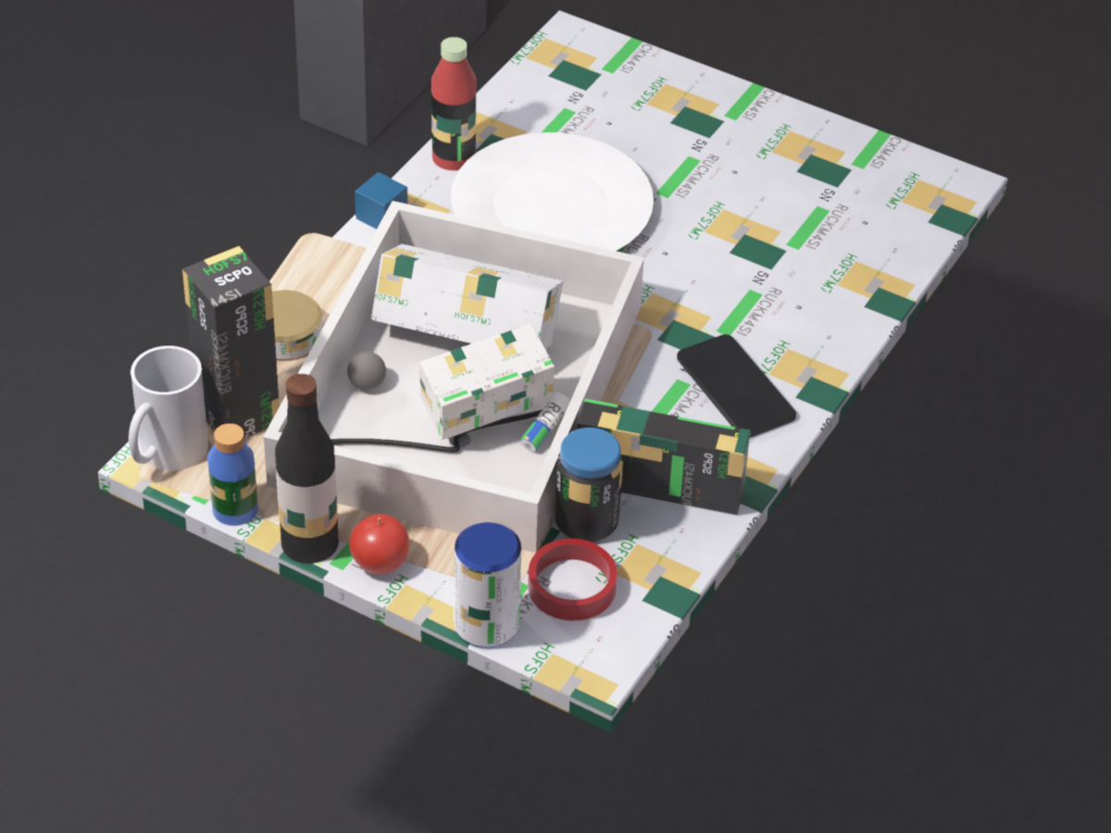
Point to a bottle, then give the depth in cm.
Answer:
[305,478], 266.3 cm

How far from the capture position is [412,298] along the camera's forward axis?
2941mm

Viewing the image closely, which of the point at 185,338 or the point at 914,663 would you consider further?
the point at 185,338

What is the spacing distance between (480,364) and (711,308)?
0.35 m

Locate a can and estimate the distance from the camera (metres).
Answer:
(487,584), 2.608 metres

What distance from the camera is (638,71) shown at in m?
3.35

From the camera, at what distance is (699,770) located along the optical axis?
11.648 feet

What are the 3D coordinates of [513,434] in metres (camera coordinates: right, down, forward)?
(-0.046, 0.020, 2.890)

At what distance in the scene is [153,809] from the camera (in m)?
3.48

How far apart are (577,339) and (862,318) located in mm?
330

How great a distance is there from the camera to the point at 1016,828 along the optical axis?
3497 millimetres

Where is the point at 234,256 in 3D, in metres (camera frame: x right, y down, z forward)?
(-0.335, -0.167, 2.779)

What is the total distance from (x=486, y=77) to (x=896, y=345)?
3.029 feet

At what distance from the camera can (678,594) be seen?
273.8cm

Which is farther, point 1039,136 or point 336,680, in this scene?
point 1039,136

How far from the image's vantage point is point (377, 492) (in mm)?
2783

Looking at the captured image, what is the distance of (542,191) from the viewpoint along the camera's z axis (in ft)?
10.43

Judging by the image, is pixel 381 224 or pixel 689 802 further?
pixel 689 802

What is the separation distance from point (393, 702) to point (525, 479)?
2.820 feet
